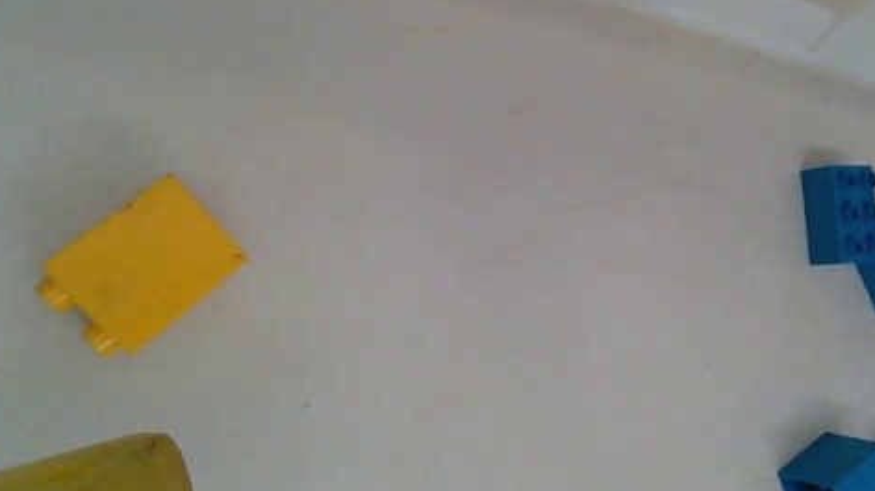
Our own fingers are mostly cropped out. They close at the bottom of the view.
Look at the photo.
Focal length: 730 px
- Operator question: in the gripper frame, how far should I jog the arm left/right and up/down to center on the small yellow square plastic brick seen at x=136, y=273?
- Left by 106 mm; down by 27 mm
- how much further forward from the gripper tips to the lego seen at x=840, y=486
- ~158 mm
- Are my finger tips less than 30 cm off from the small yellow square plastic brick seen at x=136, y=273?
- Yes
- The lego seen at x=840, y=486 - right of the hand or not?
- Yes
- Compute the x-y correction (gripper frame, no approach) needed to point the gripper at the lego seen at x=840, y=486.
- Right by 127 mm; down by 174 mm
